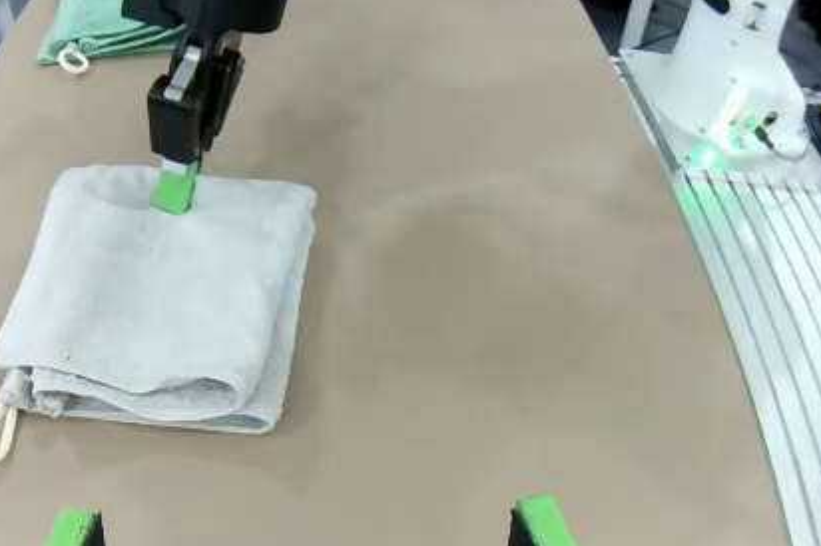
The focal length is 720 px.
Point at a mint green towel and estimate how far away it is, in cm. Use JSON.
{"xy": [90, 22], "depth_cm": 62.8}
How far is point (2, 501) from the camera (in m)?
0.363
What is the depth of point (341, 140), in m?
0.535
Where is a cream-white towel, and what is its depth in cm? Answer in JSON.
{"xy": [152, 315], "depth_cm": 40.9}
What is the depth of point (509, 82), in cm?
58.5
